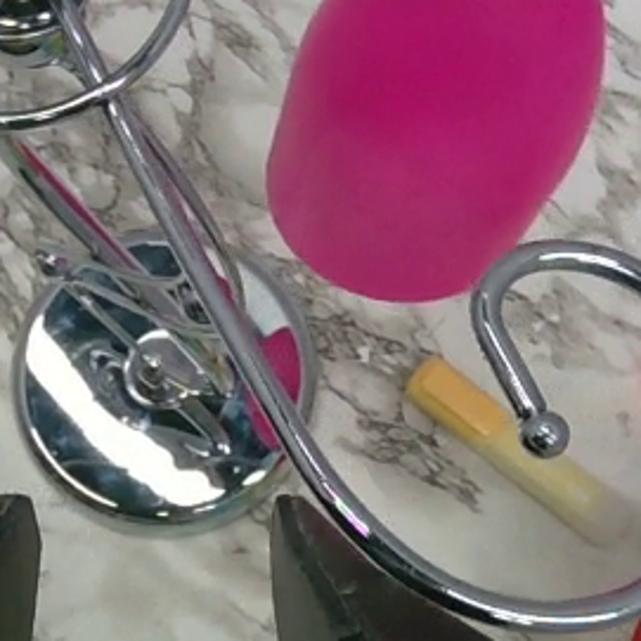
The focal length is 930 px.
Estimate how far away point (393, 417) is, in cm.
44.9
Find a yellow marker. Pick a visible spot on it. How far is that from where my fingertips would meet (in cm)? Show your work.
Where the fingertips would meet: at (148, 518), depth: about 14.9 cm
Yellow marker: at (443, 391), depth: about 43.4 cm
Forward = object depth - fingertip depth = 43.4 - 14.9 = 28.5 cm
Right of the fingertips: about 12.7 cm
Down from the fingertips: about -2.2 cm
Total distance = sqrt(forward^2 + right^2 + down^2) = sqrt(28.5^2 + 12.7^2 + (-2.2)^2) = 31.3 cm
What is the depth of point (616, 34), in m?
0.48
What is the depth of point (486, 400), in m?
0.43
